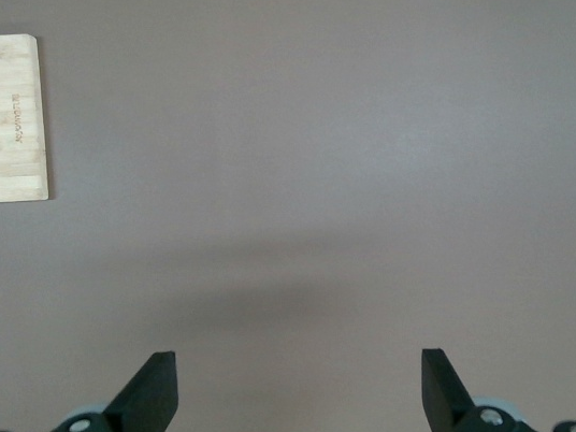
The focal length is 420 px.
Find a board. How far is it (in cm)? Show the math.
Pixel: (13, 132)
Edge pixels: (14, 34), (14, 201)
Span in the image = 201 − 34 = 167 px
Physical span ≈ 24.0 cm
Distance from the camera = focal length × physical span / span in the image = 420 × 24.0 / 167 = 60.4 cm
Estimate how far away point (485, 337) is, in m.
0.603
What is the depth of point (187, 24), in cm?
59.7
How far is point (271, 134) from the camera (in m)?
0.600
